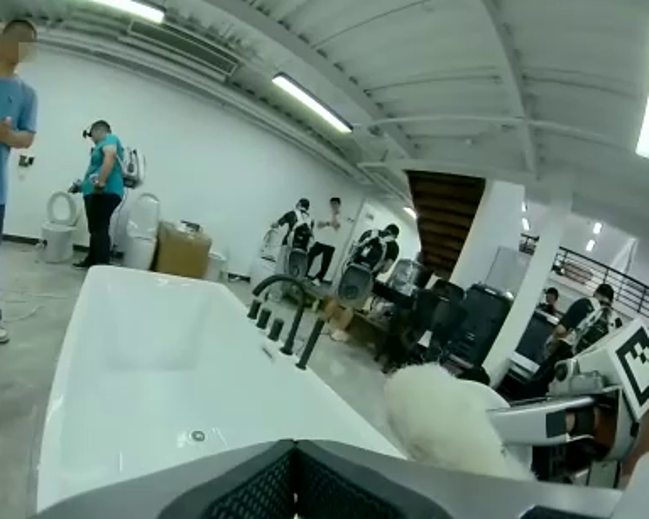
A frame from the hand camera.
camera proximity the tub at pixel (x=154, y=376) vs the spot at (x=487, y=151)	the tub at pixel (x=154, y=376)
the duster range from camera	0.5 feet
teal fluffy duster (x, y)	teal fluffy duster not visible
